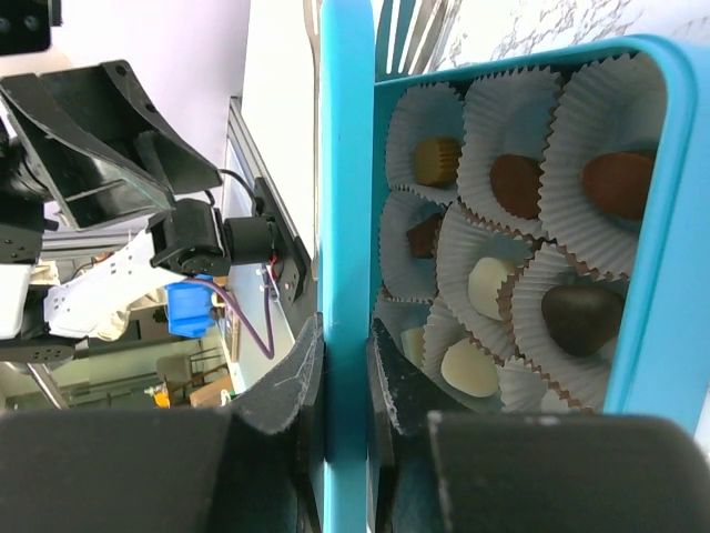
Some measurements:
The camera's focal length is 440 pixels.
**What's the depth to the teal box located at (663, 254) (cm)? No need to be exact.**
approximately 12 cm

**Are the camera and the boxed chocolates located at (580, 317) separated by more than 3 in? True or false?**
true

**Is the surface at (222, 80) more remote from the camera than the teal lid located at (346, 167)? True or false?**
true

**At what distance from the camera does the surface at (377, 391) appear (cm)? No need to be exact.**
approximately 8 cm

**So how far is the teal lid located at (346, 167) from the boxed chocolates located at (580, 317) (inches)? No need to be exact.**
approximately 5 in

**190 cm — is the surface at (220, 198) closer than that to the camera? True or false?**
true

